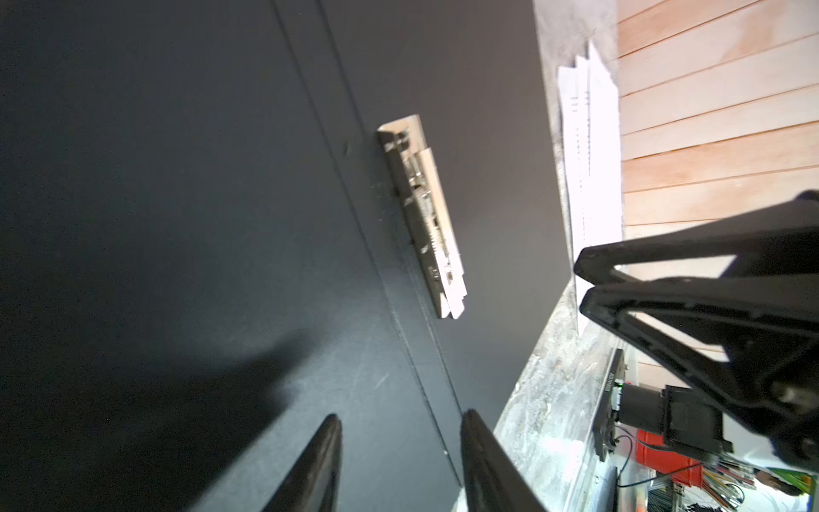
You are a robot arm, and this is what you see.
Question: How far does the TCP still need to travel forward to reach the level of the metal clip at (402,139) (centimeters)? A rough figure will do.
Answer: around 8cm

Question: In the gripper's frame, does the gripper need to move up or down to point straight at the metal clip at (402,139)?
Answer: up

